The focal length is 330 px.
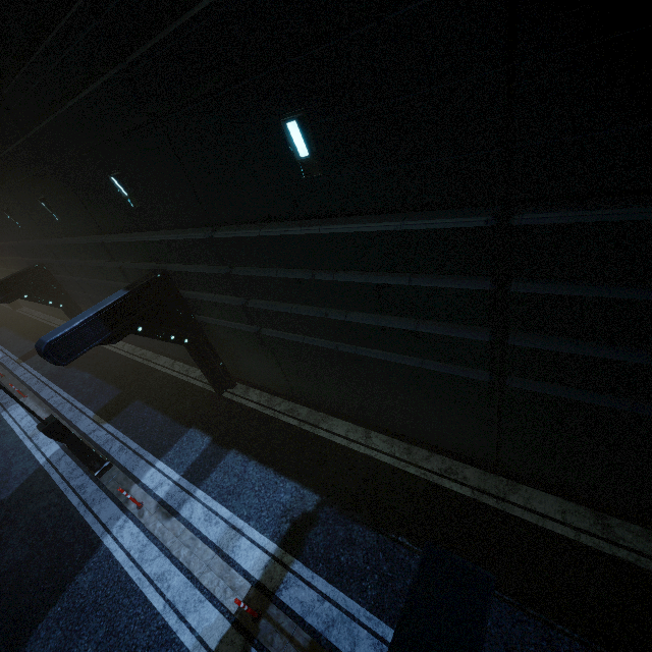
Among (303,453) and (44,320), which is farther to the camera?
(44,320)

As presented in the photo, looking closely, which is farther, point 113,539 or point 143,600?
point 113,539

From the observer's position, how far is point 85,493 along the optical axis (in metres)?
10.1

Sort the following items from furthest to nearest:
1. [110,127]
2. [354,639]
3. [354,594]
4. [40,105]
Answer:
[40,105] > [110,127] > [354,594] > [354,639]

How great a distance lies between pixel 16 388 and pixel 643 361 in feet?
79.2

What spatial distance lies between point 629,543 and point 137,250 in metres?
13.3

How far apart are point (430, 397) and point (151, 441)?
9.51 meters

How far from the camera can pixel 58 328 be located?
8062 millimetres

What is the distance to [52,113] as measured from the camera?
26.7ft

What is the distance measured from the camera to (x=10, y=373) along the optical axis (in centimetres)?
1891

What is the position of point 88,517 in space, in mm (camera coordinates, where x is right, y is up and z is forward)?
(-6869, -5516, 9414)

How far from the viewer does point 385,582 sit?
629 centimetres

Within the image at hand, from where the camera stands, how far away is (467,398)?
6191 millimetres

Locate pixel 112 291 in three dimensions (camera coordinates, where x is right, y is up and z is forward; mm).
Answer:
(-8864, 1417, 13539)

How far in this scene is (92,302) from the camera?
53.2 ft

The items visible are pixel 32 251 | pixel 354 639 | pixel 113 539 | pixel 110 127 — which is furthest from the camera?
pixel 32 251

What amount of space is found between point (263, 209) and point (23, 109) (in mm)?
7589

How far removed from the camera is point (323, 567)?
6770 millimetres

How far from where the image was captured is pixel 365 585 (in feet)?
20.8

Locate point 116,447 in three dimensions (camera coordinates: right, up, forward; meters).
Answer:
(-7.32, -4.26, 11.40)

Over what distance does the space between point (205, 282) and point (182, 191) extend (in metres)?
2.42

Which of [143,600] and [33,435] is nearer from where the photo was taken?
[143,600]

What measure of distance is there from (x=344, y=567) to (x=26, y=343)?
2586cm
